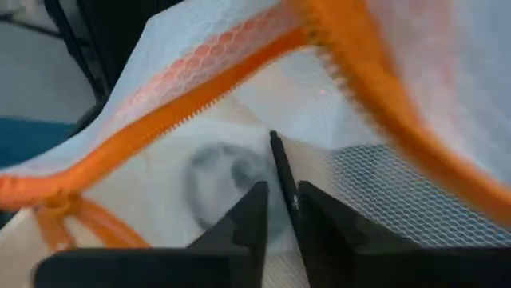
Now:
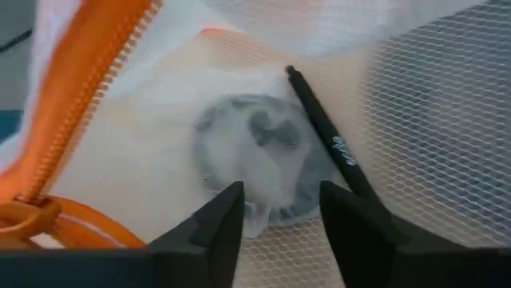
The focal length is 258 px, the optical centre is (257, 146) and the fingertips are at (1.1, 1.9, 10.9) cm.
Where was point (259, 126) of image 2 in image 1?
[240, 170]
